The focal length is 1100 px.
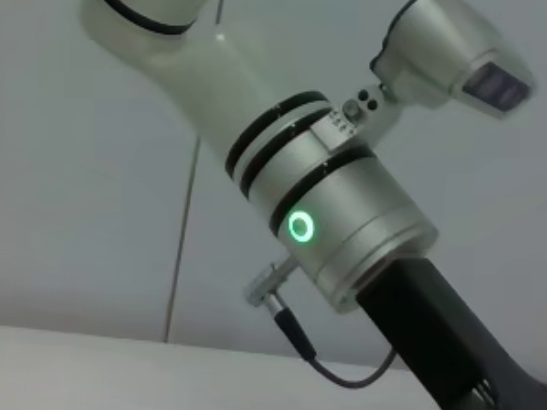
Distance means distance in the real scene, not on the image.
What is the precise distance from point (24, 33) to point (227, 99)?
299 mm

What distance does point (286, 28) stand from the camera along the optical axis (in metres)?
0.779

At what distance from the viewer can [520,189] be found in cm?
84.0

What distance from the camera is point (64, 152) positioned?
30.25 inches

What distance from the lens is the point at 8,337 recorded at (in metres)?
0.764

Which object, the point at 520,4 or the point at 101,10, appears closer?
the point at 101,10

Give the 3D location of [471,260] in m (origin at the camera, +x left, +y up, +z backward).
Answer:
(-0.149, -0.042, -0.845)

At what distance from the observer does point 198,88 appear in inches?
19.74

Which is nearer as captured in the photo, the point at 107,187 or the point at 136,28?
the point at 136,28

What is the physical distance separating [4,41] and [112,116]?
8.9cm

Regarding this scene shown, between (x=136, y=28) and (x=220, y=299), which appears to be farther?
(x=220, y=299)

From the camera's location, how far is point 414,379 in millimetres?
841

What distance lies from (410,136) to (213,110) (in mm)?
341

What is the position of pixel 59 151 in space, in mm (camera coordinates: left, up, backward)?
(149, 38, -767)

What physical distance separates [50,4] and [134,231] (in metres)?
0.170

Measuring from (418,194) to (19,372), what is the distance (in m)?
0.313

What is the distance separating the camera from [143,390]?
72.2cm

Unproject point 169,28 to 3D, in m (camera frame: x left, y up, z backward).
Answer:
(0.047, 0.080, -0.498)

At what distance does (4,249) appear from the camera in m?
0.776

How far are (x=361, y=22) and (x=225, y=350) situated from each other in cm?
26.0

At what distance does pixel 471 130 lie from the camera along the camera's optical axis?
0.822 m
